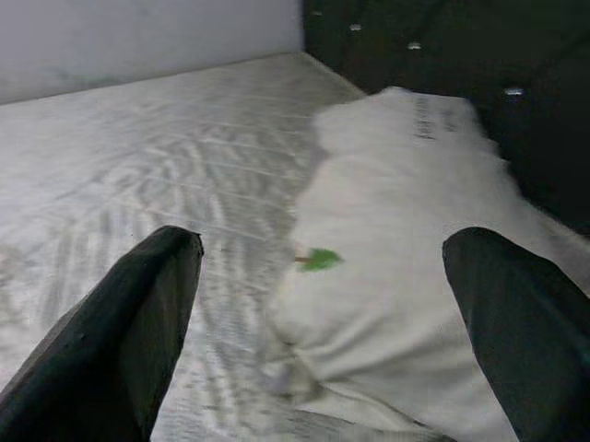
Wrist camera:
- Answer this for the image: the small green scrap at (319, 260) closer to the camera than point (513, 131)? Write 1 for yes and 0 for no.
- 1
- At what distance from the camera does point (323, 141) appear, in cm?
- Approximately 64.7 cm.
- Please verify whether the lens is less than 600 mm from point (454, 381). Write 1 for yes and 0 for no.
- 1
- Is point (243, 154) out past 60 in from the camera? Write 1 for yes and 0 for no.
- 0
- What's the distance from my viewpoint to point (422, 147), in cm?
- 51.6 cm, roughly.
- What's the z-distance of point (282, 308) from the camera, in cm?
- It's roughly 40.9 cm from the lens.
